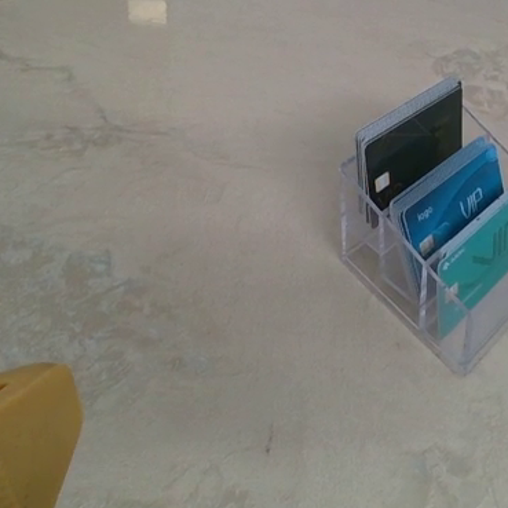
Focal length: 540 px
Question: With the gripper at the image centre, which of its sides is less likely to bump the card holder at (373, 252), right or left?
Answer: left

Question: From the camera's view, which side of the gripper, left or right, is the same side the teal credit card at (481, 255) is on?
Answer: right

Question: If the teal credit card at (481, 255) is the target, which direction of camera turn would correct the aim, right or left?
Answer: right

